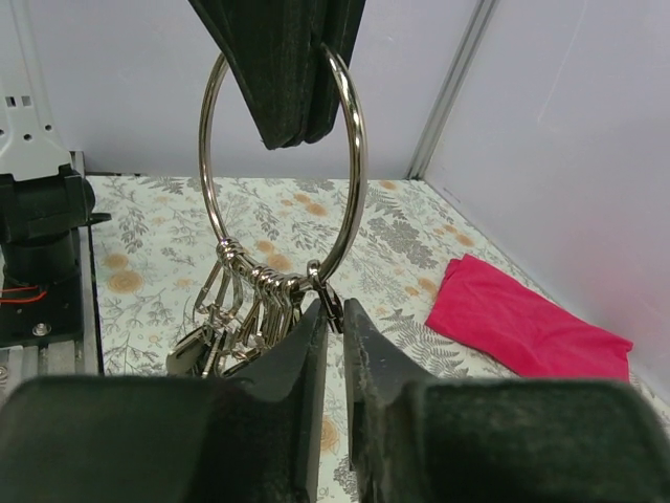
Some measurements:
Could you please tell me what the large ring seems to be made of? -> The large ring seems to be made of shiny, silver-coloured metal.
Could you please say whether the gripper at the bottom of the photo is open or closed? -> Nearly closed, on a small clip.
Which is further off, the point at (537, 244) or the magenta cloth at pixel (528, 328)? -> The point at (537, 244).
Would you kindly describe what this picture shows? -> Black gripper fingers in the foreground are at a shiny ring strung with small metal clips, which other black fingers hold from above, over a table with a floral covering and a folded pinkish-red cloth.
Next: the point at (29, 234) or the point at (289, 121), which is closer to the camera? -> The point at (289, 121).
